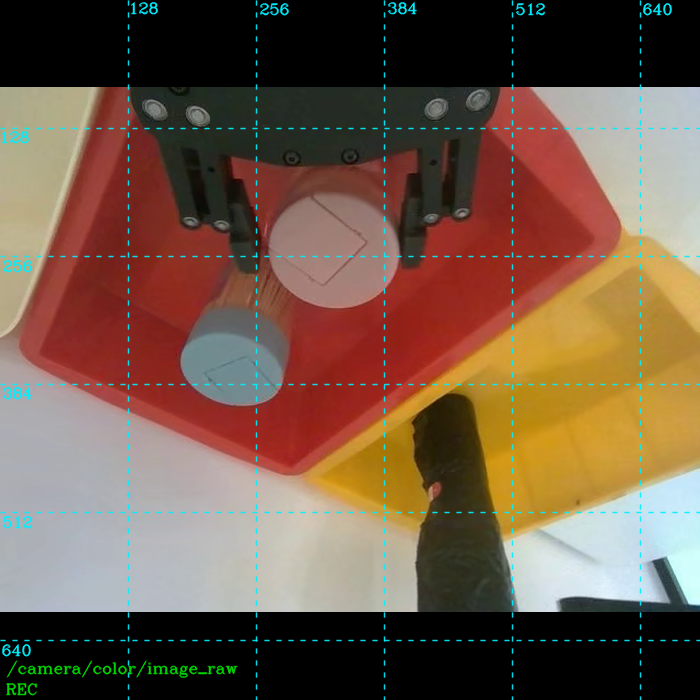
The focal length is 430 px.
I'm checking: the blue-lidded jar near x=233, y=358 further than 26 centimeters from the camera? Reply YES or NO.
NO
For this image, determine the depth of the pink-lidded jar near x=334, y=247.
16.0 centimeters
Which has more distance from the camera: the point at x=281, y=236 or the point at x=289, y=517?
The point at x=289, y=517
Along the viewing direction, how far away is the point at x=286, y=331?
22.1 centimeters
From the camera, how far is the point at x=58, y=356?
23.4 centimeters
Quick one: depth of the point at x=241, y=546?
26.4 centimeters
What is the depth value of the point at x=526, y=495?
34.0 centimeters
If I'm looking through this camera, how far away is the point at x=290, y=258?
17.0 centimeters
